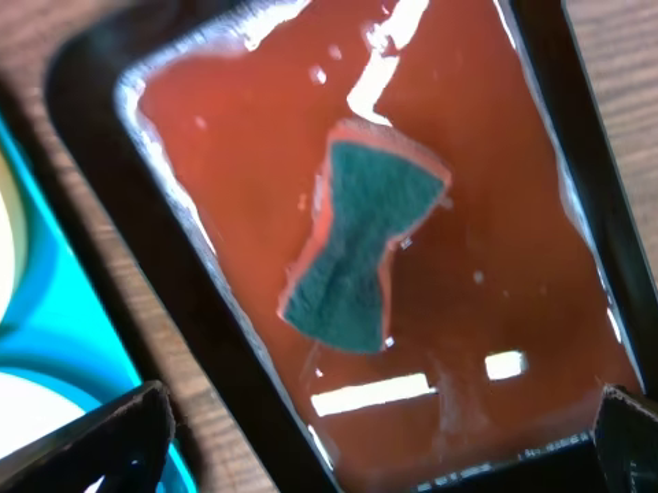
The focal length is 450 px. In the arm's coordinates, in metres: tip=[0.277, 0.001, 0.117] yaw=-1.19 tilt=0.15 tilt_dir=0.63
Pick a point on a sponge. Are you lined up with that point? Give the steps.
Sponge: at (354, 247)
Spot straight below the gripper: (391, 256)
Gap right in the picture ≈ -0.015 m
Gap up in the picture ≈ 0.007 m
Picture right, in the arm's axes = (cos(yaw), sin(yaw)) = (cos(-1.19), sin(-1.19)) = (0.372, -0.928)
Picture up, in the arm's axes = (-sin(yaw), cos(yaw)) = (0.928, 0.372)
Move = gap right × picture right + gap up × picture up = -0.015 × (0.372, -0.928) + 0.007 × (0.928, 0.372) = (0.001, 0.017) m
New position = tip + move = (0.277, 0.001) + (0.001, 0.017) = (0.278, 0.018) m
Length of the move = √(0.001² + 0.017²) = 0.017 m
Lined up (within 0.02 m)? 0.017 < 0.02, so yes
